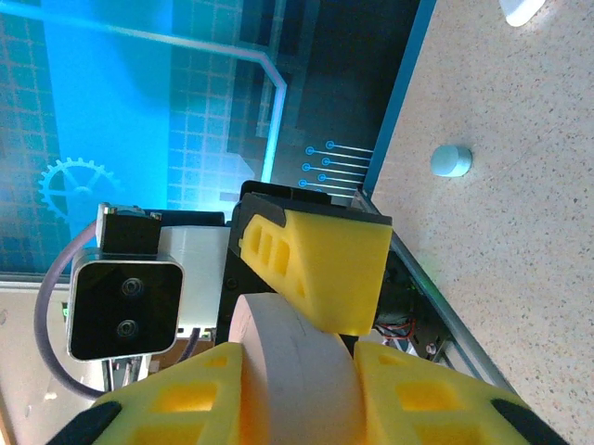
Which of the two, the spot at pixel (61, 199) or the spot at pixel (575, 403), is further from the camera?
The spot at pixel (61, 199)
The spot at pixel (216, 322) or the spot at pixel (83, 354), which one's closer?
The spot at pixel (83, 354)
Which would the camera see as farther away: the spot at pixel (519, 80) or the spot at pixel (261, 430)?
The spot at pixel (519, 80)
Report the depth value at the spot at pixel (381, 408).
About 6.1 centimeters
